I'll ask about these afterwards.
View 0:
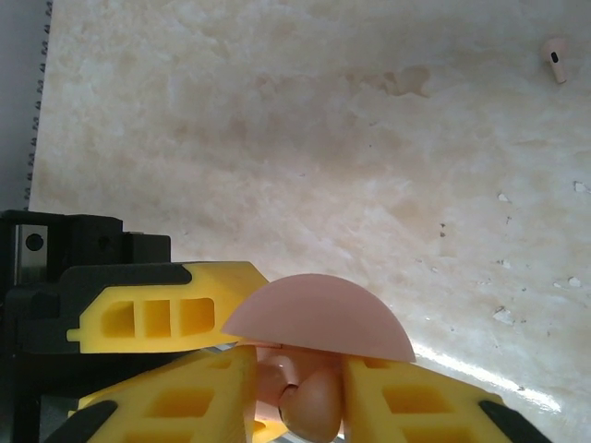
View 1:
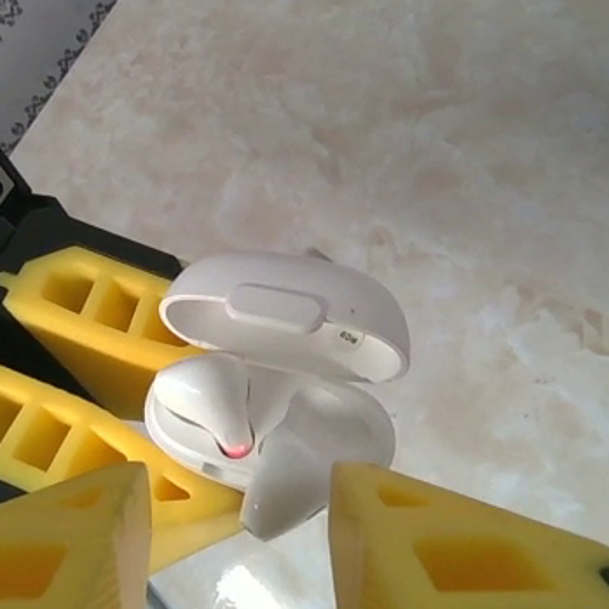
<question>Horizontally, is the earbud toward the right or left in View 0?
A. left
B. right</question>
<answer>B</answer>
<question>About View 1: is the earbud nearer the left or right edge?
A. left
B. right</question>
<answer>A</answer>
